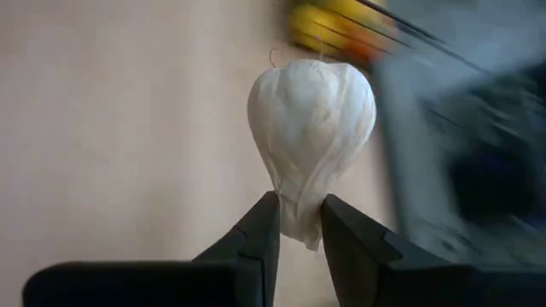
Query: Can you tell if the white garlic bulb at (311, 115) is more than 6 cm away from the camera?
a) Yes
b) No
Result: a) Yes
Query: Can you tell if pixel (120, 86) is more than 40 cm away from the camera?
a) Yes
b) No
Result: b) No
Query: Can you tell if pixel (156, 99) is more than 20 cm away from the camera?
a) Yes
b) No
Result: a) Yes
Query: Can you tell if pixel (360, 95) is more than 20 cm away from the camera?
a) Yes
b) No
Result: b) No
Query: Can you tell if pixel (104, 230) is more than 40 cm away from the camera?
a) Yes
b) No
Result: b) No
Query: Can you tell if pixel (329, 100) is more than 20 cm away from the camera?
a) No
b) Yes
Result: a) No
